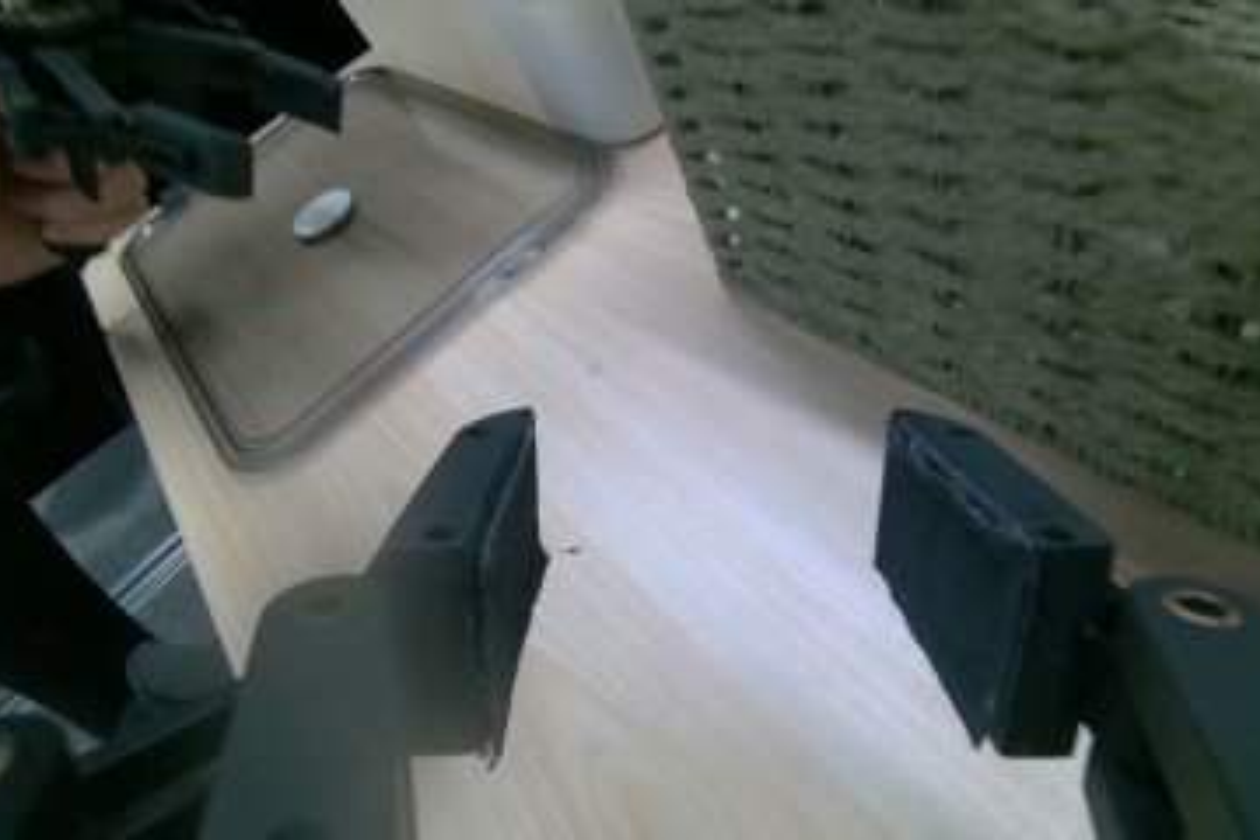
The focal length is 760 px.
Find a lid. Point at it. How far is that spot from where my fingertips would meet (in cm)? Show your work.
Where the fingertips would meet: pixel (702, 461), depth ≈ 11.2 cm
Lid: pixel (292, 313), depth ≈ 35.8 cm
Forward = object depth - fingertip depth = 35.8 - 11.2 = 24.6 cm
Right of the fingertips ≈ -17.4 cm
Down from the fingertips ≈ -5.5 cm
Total distance = √(forward² + right² + down²) = √(24.6² + (-17.4)² + (-5.5)²) = 30.6 cm
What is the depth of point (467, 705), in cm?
7.5
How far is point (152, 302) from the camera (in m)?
0.412
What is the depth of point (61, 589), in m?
0.426
